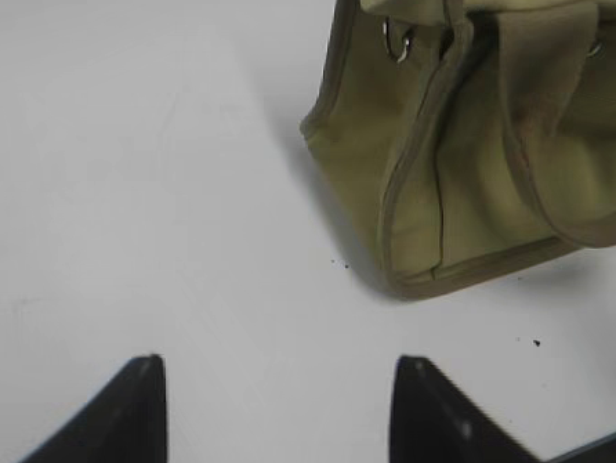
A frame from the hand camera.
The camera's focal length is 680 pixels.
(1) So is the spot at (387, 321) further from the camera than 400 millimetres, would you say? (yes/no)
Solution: no
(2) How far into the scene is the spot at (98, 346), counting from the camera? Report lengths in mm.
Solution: 263 millimetres
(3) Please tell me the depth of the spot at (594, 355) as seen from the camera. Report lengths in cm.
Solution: 28 centimetres
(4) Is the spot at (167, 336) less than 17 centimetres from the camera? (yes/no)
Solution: no
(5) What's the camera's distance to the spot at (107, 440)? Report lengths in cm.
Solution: 9 centimetres
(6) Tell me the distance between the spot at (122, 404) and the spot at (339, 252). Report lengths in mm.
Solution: 211 millimetres
